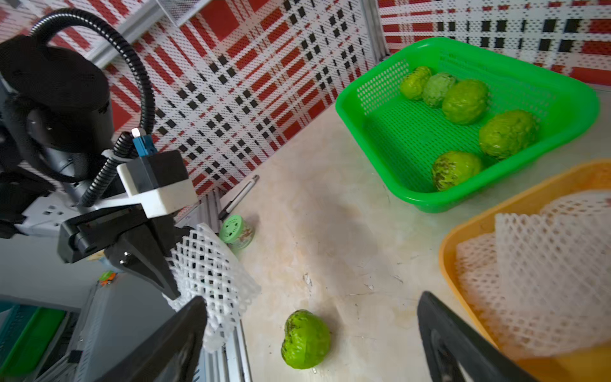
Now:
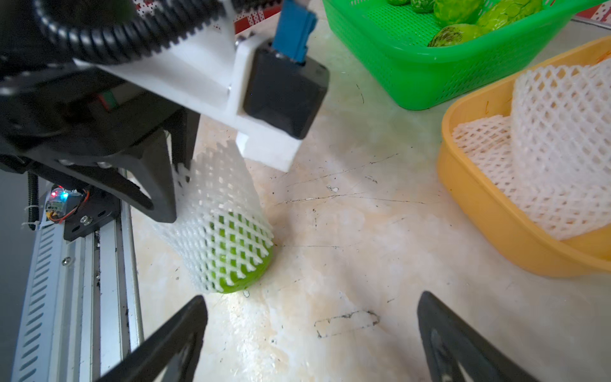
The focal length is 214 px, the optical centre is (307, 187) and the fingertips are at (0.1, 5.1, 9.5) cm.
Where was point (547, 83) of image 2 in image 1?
[515, 228]
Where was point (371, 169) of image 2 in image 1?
[397, 269]
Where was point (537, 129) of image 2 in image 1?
[511, 265]
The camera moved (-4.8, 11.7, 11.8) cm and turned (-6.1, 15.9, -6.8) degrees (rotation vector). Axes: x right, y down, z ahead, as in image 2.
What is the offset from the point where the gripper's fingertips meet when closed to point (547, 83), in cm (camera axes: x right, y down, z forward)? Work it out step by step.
Same point in image 1: (515, 228)
Lens distortion: small, but non-square pixels can throw off triangulation
Estimated depth ≈ 18.1 cm
Right of the camera ≈ 20.4 cm
Down from the camera ≈ -8.3 cm
From the fingertips = (right, down, depth) - fingertips = (20.4, -8.3, 18.1) - (0.1, 5.1, 9.5) = (20.3, -13.4, 8.6) cm
Between the fingers? no
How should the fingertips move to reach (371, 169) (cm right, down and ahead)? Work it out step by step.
Same point in image 1: (397, 269)
Lens distortion: small, but non-square pixels can throw off triangulation
Estimated depth ≈ 26.5 cm
Right of the camera = (x - centre x) · depth / focal length = (371 - 307) · 26.5 / 214 = 7.9 cm
Down from the camera = (y - centre y) · depth / focal length = (169 - 187) · 26.5 / 214 = -2.2 cm
From the fingertips = (right, down, depth) - fingertips = (7.9, -2.2, 26.5) - (0.1, 5.1, 9.5) = (7.8, -7.3, 17.0) cm
Between the fingers? no
